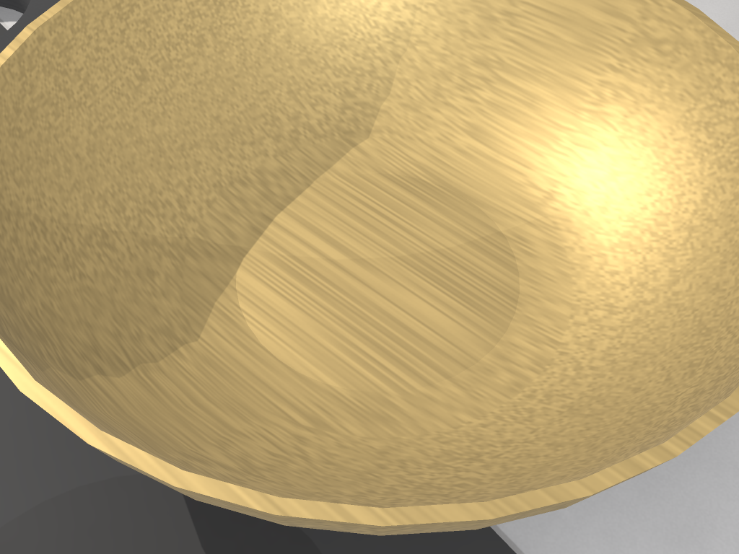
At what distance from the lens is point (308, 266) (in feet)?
0.772

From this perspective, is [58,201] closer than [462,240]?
Yes

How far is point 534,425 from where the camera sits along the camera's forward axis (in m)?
0.193

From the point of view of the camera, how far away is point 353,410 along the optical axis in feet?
0.671

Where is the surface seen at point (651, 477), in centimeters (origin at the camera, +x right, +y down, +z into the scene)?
(6.9, 4.9, 20.3)

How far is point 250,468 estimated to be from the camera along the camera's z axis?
175mm

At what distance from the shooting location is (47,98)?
0.217 meters

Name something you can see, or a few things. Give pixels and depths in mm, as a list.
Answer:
- bowl (374,247): 240 mm

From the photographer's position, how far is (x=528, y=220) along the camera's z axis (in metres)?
0.247

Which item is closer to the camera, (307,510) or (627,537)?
(307,510)

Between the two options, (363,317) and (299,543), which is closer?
(299,543)

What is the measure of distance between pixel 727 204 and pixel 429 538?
11.1 centimetres

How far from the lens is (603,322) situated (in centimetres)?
21.5

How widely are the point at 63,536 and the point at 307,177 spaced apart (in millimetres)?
125

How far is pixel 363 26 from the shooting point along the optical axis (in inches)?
10.50

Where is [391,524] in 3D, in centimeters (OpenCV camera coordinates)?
(0.3, 3.9, 13.0)

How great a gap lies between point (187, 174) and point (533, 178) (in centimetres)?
10.5

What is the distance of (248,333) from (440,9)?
0.404 ft
